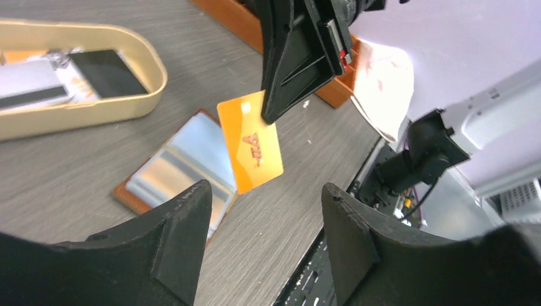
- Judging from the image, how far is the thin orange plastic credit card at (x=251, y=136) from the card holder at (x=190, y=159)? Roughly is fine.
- Approx. 0.10 metres.
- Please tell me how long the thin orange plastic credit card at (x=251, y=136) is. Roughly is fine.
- Approx. 0.08 metres.
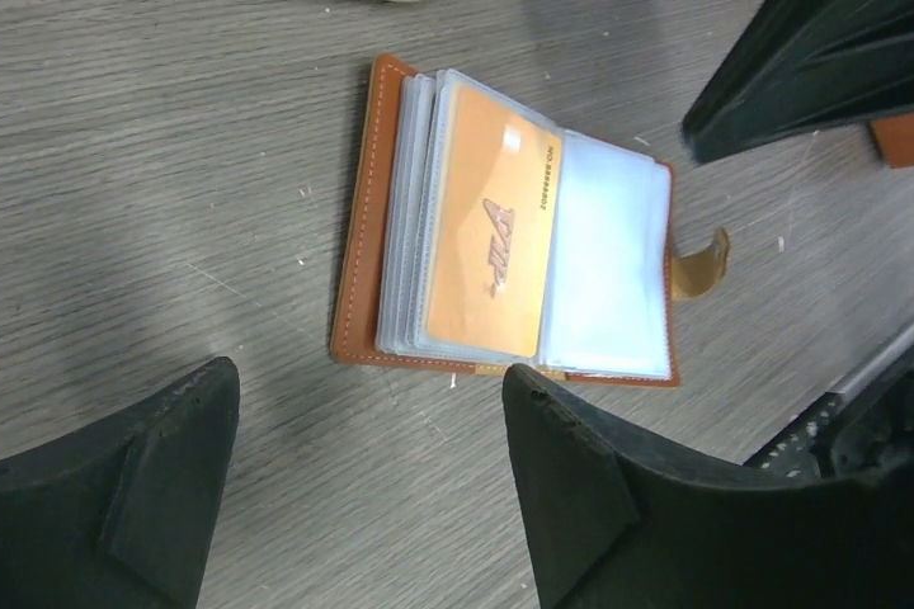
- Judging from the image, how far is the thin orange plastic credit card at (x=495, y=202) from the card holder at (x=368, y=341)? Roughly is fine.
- Approx. 0.07 metres.
